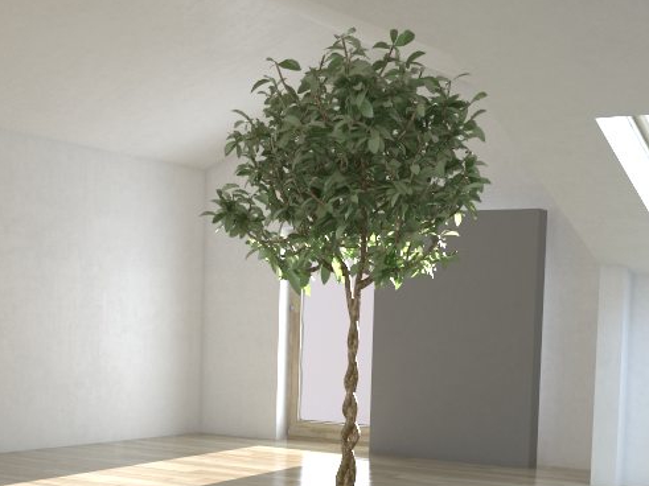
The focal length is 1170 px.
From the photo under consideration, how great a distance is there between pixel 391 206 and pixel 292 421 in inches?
362

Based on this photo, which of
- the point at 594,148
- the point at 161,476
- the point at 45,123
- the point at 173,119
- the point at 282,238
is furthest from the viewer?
the point at 173,119

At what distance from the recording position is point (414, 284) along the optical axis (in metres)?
10.8

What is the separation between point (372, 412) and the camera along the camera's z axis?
35.8 ft

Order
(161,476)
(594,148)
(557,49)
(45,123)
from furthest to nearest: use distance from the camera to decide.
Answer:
(45,123), (161,476), (594,148), (557,49)

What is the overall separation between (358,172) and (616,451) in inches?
248

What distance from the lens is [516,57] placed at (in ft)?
22.3

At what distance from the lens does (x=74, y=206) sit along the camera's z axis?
10.9 meters

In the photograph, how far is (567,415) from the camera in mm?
10200

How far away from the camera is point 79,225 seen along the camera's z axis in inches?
431

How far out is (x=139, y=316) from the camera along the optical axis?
11.6 meters

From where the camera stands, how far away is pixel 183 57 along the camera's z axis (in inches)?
391

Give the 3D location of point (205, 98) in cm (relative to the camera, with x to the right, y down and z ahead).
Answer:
(-107, -128, 1083)

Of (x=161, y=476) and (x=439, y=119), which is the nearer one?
(x=439, y=119)

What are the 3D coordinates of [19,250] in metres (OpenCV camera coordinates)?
(-2.66, 0.07, 10.32)

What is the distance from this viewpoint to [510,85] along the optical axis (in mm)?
7081

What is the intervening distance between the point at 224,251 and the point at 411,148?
30.5 feet

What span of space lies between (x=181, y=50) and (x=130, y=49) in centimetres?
47

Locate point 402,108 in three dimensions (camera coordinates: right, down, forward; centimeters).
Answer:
(20, -34, 306)

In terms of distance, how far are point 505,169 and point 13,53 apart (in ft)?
14.2

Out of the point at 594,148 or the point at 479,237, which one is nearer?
the point at 594,148

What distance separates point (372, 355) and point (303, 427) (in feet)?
4.67
